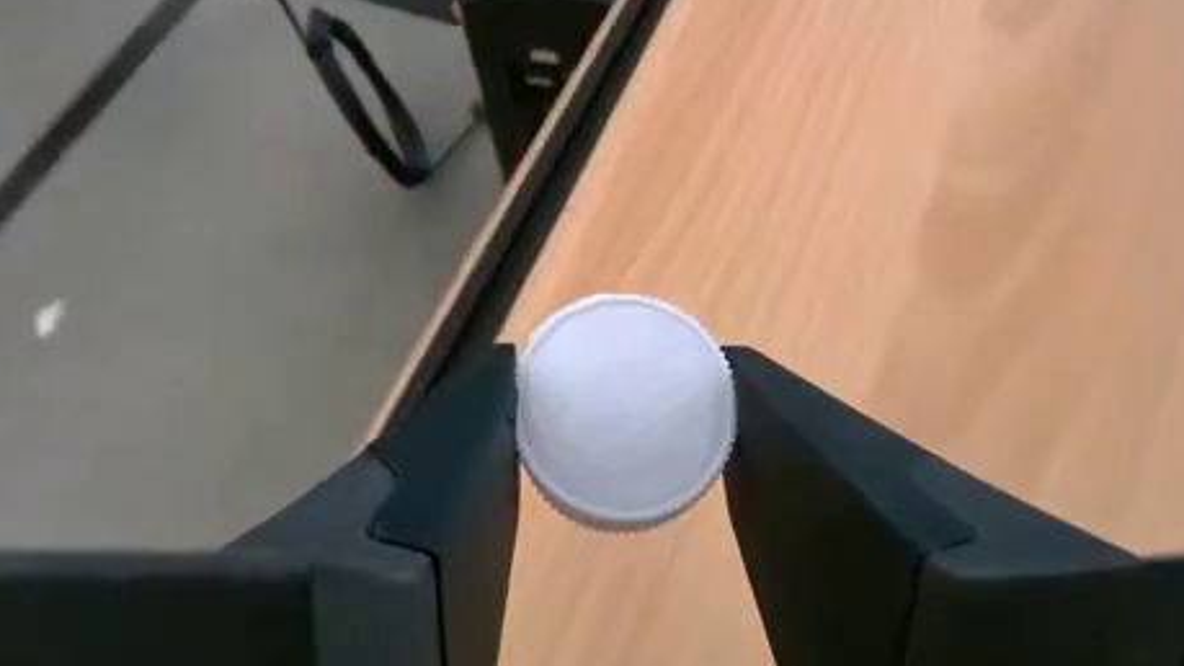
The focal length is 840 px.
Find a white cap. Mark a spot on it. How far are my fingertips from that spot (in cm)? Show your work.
Where the fingertips would meet: pixel (618, 397), depth ≈ 11.0 cm
White cap: pixel (622, 370), depth ≈ 9.3 cm
Forward = object depth - fingertip depth = 9.3 - 11.0 = -1.7 cm
Right of the fingertips ≈ -0.1 cm
Down from the fingertips ≈ -0.6 cm
Total distance = √(forward² + right² + down²) = √((-1.7)² + (-0.1)² + (-0.6)²) = 1.8 cm
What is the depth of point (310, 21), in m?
1.122
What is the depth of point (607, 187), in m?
0.234
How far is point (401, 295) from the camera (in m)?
1.244
